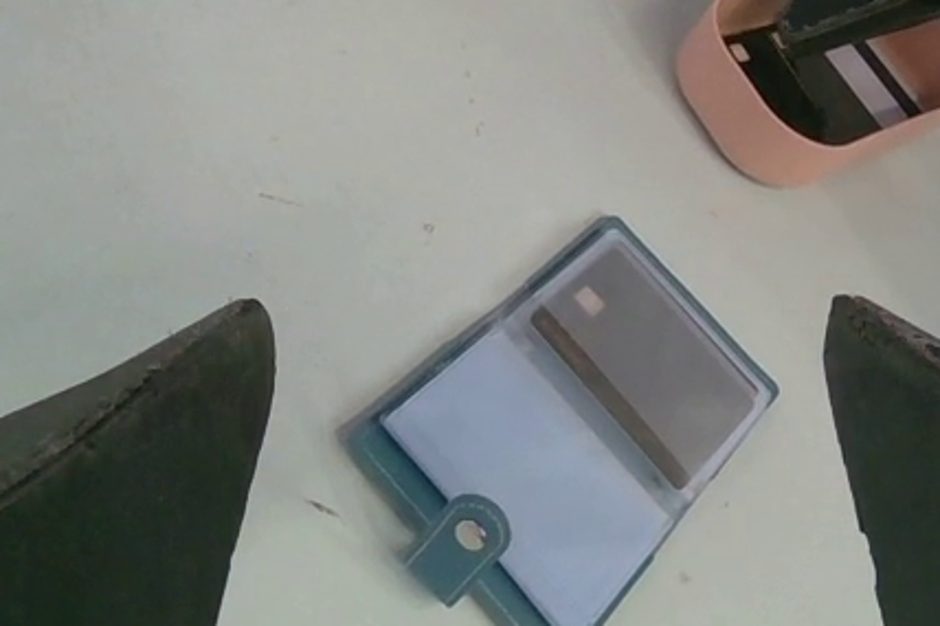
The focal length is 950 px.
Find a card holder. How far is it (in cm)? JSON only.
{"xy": [543, 446], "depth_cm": 33.1}
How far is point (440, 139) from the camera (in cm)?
39.6
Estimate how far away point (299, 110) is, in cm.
37.1
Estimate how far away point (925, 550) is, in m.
0.110
